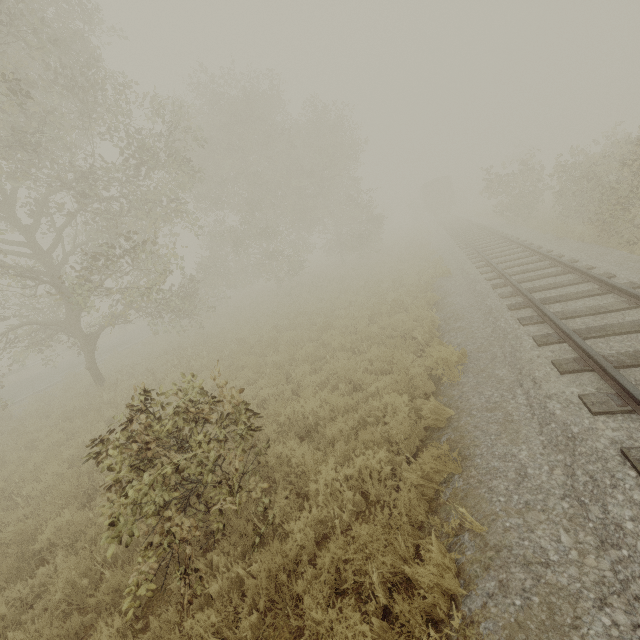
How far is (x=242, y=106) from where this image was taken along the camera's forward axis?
59.8ft

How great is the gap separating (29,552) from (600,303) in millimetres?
11713

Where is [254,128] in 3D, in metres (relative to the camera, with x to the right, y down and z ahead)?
(-3.76, -11.00, 18.38)

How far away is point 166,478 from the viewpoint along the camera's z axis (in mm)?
3979

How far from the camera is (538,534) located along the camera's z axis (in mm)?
3047

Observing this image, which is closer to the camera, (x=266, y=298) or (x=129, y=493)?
(x=129, y=493)

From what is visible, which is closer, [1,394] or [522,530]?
[522,530]

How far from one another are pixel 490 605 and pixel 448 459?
1897 millimetres

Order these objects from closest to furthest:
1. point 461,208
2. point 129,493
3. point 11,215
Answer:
1. point 129,493
2. point 11,215
3. point 461,208

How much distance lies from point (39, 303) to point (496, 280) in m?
19.0

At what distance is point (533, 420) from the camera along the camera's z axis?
4.42 m

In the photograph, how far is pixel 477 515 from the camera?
11.5 feet

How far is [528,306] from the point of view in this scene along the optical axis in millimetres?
7566

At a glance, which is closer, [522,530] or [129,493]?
[522,530]

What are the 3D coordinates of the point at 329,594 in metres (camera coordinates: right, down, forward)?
(0.11, 3.05, 3.55)

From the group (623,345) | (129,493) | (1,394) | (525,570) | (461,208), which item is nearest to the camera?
(525,570)

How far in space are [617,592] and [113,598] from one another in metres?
5.22

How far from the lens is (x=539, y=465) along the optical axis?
3.74 m

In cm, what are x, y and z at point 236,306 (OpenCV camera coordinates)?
(-605, -98, 2320)

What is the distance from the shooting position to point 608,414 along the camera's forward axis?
393 centimetres

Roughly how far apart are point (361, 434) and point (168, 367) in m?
10.5

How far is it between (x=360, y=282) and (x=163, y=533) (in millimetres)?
15256

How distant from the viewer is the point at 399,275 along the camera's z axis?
16.8 m
